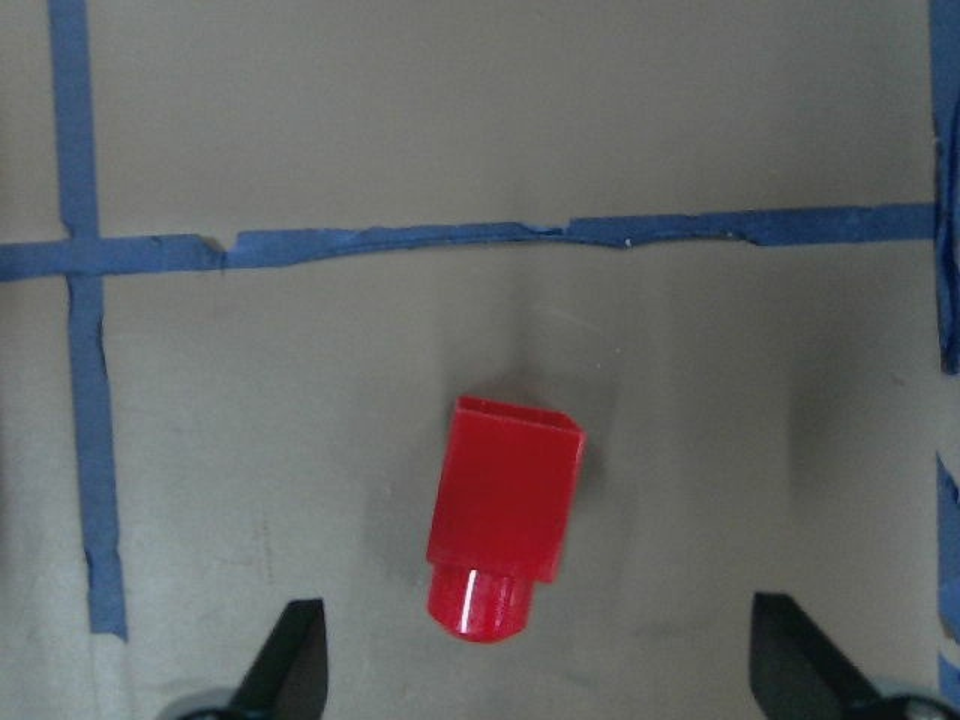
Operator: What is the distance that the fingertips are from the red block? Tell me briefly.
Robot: 3cm.
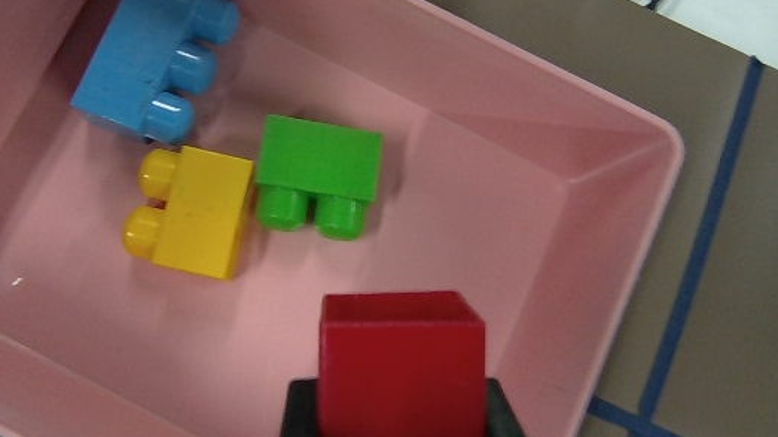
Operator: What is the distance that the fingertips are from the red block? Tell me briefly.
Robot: 3cm.
